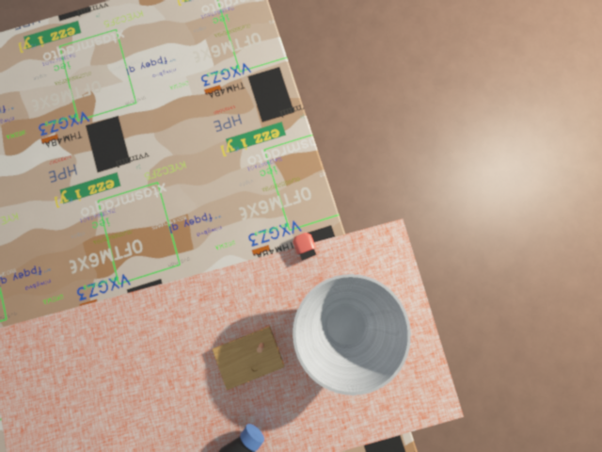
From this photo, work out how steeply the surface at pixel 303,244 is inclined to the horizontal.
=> Approximately 1°.
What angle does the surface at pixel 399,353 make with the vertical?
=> Approximately 31°.
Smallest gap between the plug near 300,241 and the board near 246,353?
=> Approximately 4.0 inches.
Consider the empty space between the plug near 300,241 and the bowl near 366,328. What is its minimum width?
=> Approximately 2.2 inches.
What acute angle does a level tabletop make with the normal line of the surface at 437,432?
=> Approximately 90°.
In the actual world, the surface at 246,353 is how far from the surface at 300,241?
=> Approximately 6.8 inches.
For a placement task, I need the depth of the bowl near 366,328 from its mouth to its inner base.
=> Approximately 2.3 inches.
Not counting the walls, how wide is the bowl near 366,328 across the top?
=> Approximately 5.5 inches.
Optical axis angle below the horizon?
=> Approximately 83°.
